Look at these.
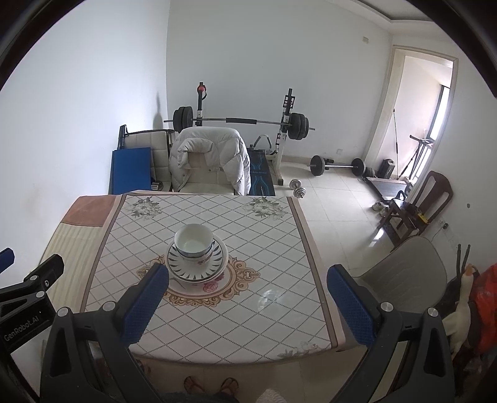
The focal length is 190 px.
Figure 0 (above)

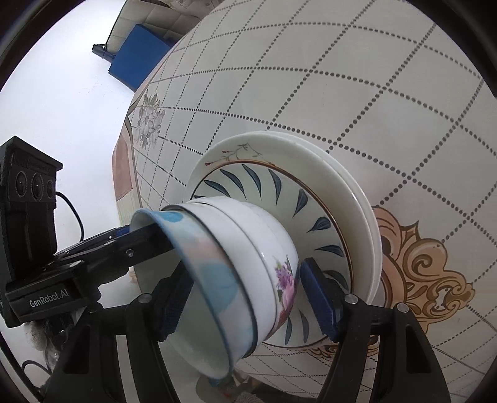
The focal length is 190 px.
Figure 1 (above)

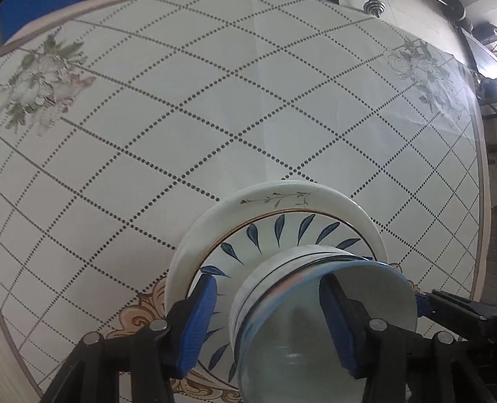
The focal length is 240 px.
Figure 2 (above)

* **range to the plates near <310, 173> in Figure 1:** 0.10 m
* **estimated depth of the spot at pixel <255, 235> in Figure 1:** 0.09 m
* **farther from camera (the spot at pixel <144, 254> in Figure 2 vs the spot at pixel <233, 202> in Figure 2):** the spot at pixel <144, 254> in Figure 2
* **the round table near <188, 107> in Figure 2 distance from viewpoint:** 0.20 m
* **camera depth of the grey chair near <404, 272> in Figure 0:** 0.66 m
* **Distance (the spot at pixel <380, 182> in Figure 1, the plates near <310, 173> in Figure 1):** 0.06 m
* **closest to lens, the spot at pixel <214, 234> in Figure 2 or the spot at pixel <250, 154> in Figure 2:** the spot at pixel <214, 234> in Figure 2
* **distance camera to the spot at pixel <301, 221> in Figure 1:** 0.13 m
